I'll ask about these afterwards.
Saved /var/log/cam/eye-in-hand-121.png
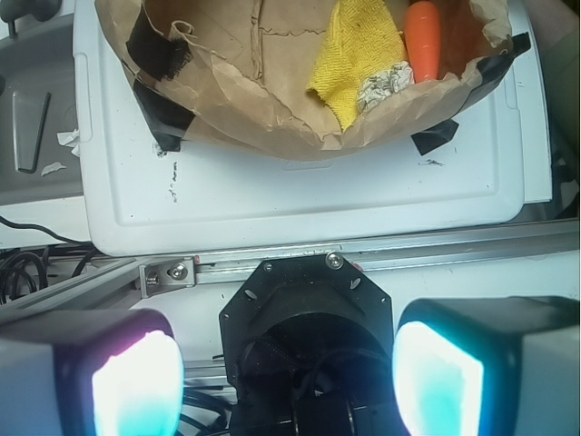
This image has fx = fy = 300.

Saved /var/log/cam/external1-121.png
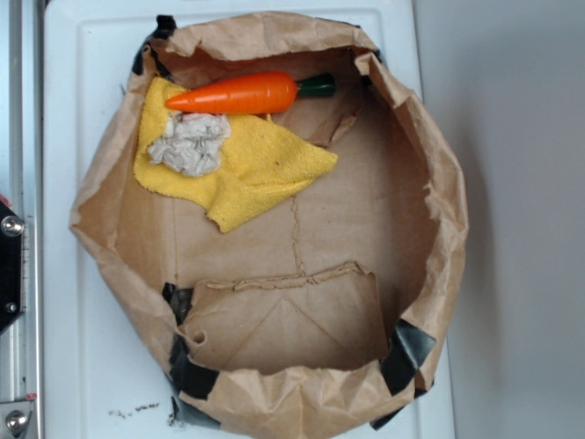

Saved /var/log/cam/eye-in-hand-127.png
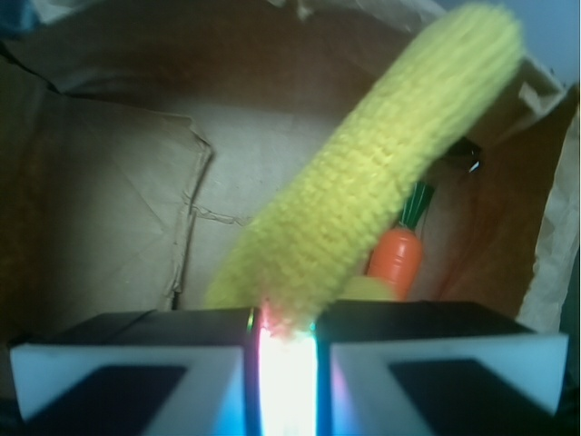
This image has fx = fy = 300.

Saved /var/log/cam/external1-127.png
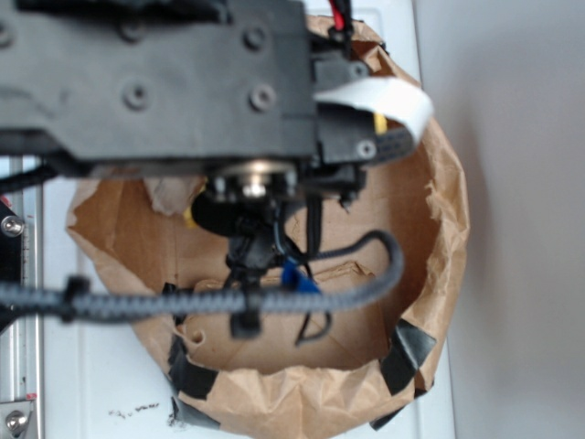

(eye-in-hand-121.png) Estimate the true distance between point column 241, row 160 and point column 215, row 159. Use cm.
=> 2.5
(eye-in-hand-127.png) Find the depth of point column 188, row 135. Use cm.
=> 18.9
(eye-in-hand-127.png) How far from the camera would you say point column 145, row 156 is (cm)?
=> 18.7
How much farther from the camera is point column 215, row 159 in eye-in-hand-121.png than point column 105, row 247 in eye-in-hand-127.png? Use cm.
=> 11.1
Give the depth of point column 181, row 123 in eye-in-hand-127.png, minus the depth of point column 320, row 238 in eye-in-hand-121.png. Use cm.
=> -10.3
